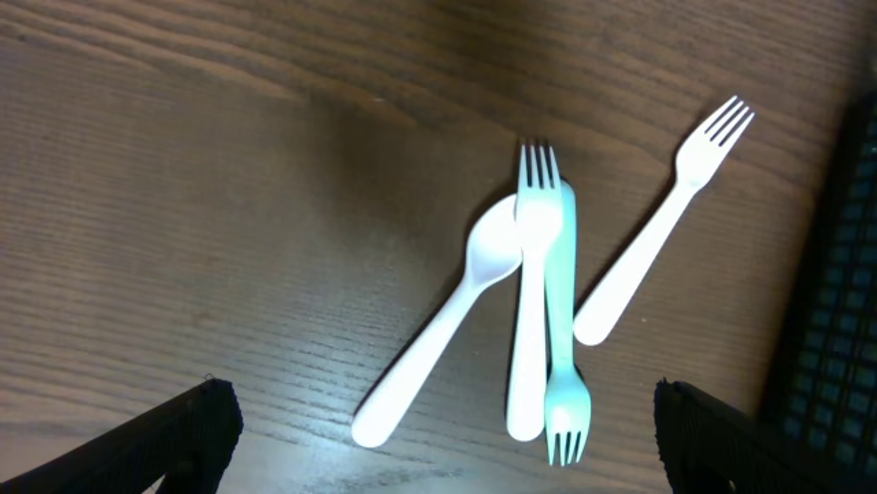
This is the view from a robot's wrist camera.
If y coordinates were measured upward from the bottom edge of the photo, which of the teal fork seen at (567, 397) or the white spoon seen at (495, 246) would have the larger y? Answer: the white spoon
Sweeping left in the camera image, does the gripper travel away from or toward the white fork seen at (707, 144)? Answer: away from
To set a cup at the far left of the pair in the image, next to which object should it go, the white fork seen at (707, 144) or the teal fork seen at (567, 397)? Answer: the teal fork
